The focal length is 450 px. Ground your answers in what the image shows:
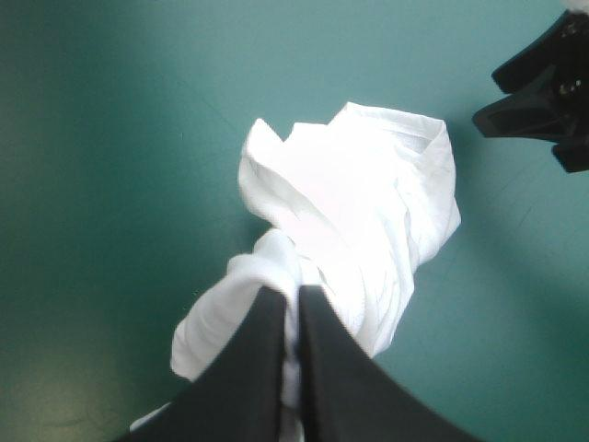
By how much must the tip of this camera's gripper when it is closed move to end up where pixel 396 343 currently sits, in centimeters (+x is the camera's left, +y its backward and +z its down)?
(-8.2, -24.2, 8.4)

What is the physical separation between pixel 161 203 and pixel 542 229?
0.322 m

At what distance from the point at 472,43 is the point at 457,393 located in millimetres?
307

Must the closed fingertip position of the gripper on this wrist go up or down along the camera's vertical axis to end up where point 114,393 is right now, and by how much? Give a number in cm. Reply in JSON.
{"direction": "down", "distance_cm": 11.2}

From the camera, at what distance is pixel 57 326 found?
1.125ft

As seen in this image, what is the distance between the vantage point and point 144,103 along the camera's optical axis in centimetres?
38.6

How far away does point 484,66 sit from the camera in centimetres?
42.2

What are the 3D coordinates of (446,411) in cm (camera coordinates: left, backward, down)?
(-12.1, -35.6, 16.5)

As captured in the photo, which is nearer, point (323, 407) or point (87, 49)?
point (323, 407)

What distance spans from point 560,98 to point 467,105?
14.7 cm

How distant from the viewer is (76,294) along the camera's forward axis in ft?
1.145

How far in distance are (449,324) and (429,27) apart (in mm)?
267

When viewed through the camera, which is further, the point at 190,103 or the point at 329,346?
the point at 190,103

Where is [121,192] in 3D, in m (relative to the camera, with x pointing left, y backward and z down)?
(0.137, -0.368, -0.004)

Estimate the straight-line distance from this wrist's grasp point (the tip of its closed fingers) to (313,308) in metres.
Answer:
0.020

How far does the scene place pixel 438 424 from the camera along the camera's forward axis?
62mm

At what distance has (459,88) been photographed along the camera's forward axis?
41.5cm

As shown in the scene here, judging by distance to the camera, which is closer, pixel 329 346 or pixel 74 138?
pixel 329 346

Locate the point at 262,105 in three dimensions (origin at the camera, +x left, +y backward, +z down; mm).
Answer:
(24, -395, -81)

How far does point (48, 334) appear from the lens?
341 millimetres

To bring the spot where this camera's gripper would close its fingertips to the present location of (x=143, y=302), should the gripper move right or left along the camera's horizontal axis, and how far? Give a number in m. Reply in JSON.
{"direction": "left", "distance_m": 0.115}

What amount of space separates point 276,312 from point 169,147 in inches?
11.97

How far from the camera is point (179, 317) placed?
351 mm

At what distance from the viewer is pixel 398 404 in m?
0.067

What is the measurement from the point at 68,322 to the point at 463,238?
32.0 centimetres
